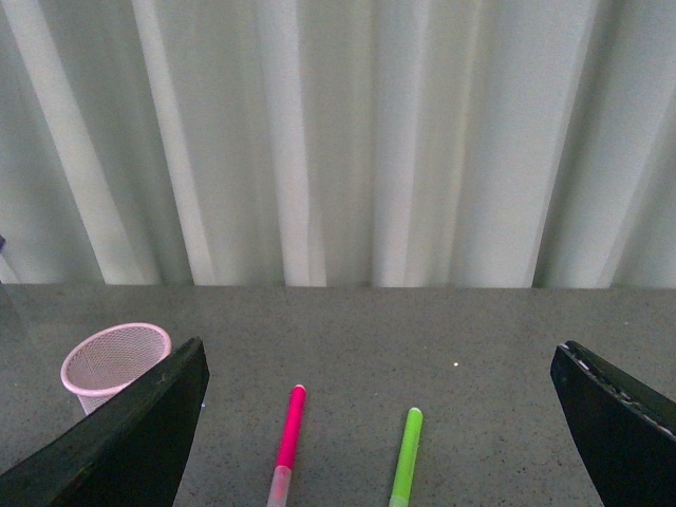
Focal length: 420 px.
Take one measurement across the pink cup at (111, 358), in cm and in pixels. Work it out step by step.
Physical size ≈ 9.4 cm
Edge pixels: (68, 390), (157, 325)
Size in pixels = sqrt((157 - 68)^2 + (390 - 325)^2) = 110 px
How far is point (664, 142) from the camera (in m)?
0.522
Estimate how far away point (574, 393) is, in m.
0.091
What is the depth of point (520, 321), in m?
0.569
